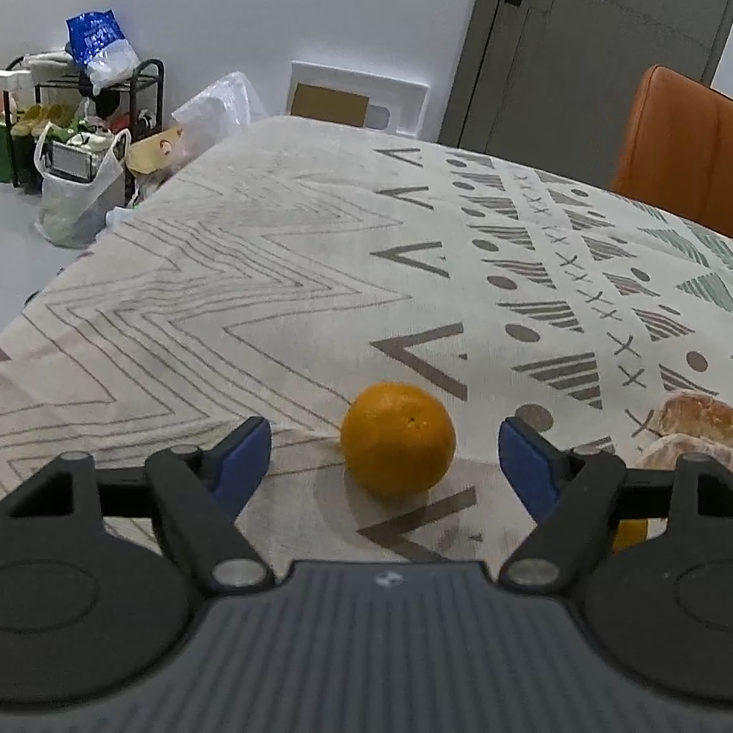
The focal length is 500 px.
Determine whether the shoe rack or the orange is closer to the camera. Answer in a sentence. The orange is nearer.
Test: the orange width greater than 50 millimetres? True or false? false
